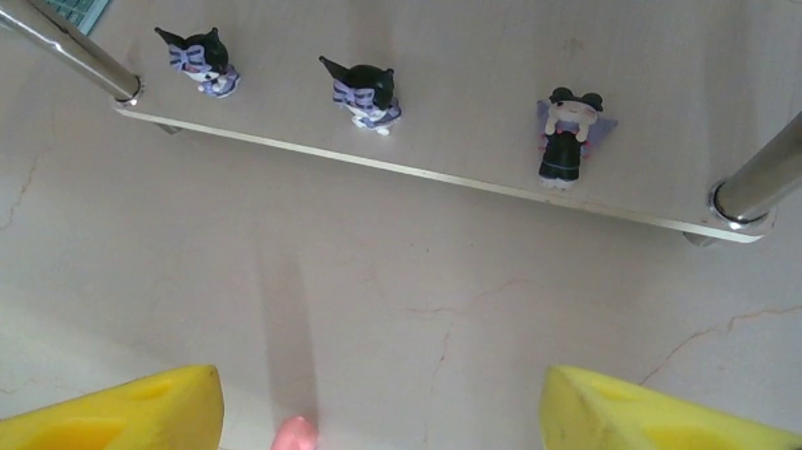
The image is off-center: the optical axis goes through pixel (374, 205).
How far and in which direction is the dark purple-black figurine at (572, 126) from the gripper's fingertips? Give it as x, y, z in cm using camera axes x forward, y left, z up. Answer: (20.8, -11.4, 7.9)
